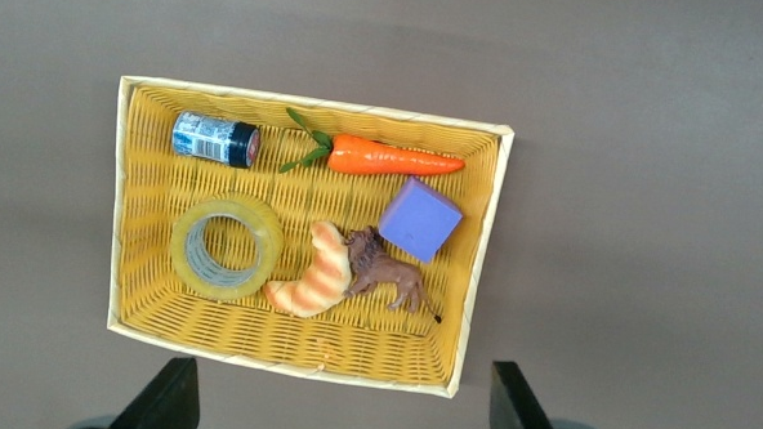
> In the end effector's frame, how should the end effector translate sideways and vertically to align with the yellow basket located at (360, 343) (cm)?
left by 1.1 and down by 16.0
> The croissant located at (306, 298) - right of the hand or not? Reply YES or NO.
NO.
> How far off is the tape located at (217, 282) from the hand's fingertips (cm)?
41.6
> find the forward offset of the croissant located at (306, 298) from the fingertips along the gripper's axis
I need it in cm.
37.5
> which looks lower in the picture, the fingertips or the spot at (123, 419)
The spot at (123, 419).
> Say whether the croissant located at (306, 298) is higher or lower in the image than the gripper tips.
Higher.
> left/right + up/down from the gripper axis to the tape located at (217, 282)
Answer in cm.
left by 16.5 and down by 8.3
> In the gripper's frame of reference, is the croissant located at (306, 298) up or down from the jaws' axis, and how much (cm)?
down by 10.2
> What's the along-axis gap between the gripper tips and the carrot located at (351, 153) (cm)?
36.2
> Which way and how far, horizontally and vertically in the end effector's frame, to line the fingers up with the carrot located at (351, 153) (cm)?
left by 1.8 and up by 5.7
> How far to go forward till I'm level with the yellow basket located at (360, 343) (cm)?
38.9
